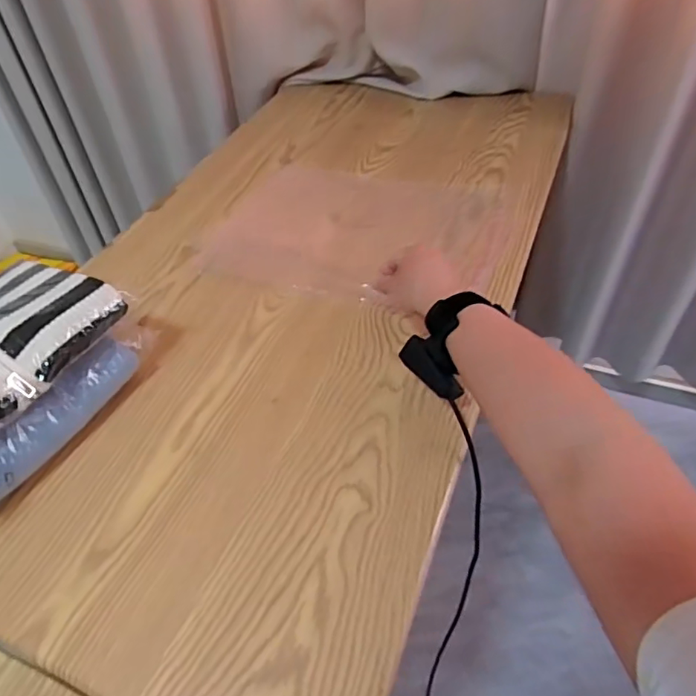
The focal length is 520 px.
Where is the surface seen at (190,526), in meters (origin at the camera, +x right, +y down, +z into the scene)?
(-0.146, 0.165, 0.448)

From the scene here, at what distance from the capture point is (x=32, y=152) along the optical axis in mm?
1416

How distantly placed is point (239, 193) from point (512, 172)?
43.7 cm

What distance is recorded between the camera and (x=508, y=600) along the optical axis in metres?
1.012

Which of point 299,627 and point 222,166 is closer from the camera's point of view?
point 299,627

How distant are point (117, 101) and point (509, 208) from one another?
39.23 inches

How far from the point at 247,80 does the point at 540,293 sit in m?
0.832

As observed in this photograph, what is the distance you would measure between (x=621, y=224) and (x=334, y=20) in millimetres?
682

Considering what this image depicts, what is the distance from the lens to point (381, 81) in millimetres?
1161

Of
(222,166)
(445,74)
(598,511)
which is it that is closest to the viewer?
(598,511)

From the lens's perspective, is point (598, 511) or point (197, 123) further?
point (197, 123)

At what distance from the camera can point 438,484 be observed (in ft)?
1.582

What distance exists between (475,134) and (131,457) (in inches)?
31.91

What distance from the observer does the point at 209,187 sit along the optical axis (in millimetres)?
883

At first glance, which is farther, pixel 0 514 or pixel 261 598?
pixel 0 514

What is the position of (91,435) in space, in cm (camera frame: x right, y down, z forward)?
(-27.7, 9.5, 52.3)

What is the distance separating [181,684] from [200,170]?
81.1 centimetres

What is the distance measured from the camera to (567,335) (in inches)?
50.84

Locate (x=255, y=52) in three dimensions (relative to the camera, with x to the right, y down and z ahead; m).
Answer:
(-0.209, -0.631, 1.174)

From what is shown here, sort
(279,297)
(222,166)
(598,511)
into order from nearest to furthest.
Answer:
(598,511), (279,297), (222,166)

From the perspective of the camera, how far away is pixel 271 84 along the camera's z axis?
121.2 cm

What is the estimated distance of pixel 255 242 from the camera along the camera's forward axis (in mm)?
777

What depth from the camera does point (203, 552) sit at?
43.1cm
